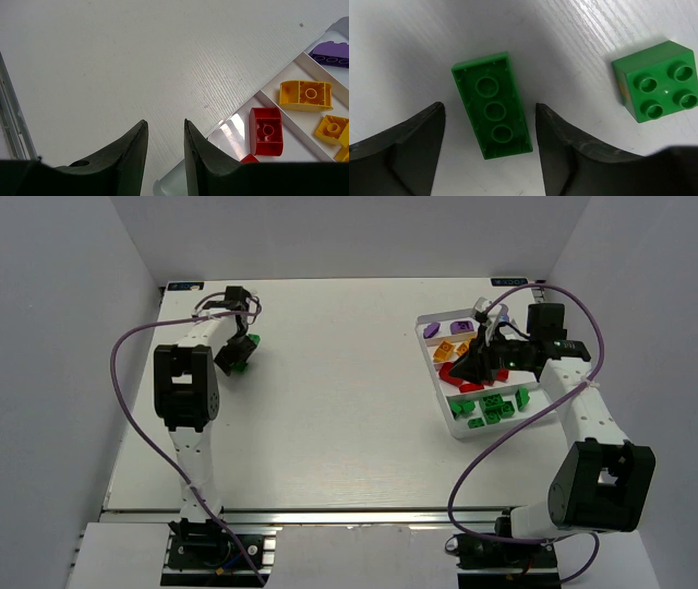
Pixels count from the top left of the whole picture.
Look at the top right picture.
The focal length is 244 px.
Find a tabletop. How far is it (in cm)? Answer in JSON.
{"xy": [379, 5], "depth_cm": 13.4}
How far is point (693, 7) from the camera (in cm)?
12.3
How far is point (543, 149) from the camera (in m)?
0.116
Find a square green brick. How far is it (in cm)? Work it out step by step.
Pixel: (658, 89)
Edges: (649, 48), (669, 114)
Apparent size = sqrt((669 - 649)^2 + (114 - 48)^2) = 69 px
Actual size: about 3.6 cm
Distance from the camera = focal length * actual size / apparent size = 244 * 3.6 / 69 = 12.7 cm
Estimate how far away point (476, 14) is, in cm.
13.3
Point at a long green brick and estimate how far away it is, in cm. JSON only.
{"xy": [492, 106], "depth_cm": 14.3}
